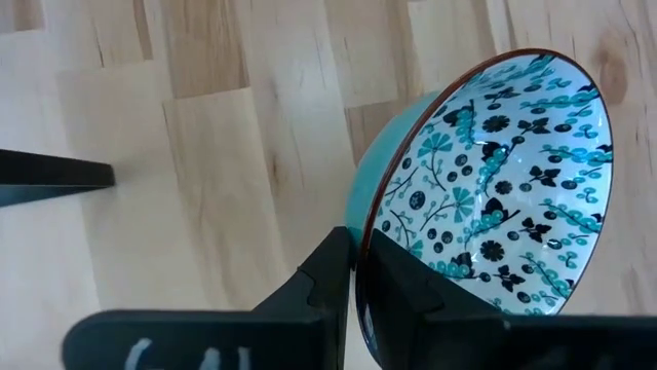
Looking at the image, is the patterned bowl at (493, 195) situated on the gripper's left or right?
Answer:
Right
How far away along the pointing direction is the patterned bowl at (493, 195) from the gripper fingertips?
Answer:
Approx. 3.9 centimetres
